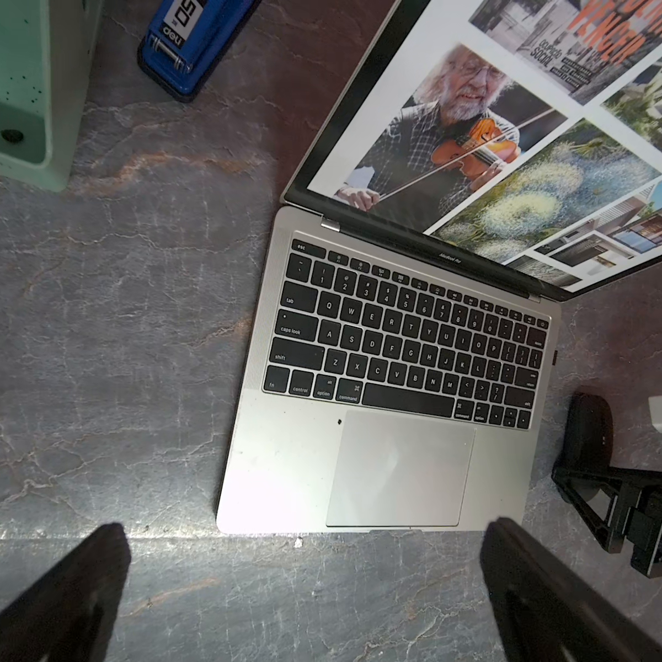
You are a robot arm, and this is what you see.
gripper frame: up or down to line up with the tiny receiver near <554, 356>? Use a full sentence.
For pointing at the tiny receiver near <554, 356>, the required vertical shift in gripper coordinates is down.
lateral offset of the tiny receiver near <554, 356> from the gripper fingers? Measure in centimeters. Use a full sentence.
The left/right gap between the gripper fingers and the tiny receiver near <554, 356> measures 24.9 cm to the right.
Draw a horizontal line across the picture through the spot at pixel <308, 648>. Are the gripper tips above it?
Yes.
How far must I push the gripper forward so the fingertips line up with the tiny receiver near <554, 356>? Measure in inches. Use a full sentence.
Measured along the approach axis, the fingertips are short of the tiny receiver near <554, 356> by 10.2 in.
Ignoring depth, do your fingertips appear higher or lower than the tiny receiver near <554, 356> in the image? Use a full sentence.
The fingertips are lower in the image.
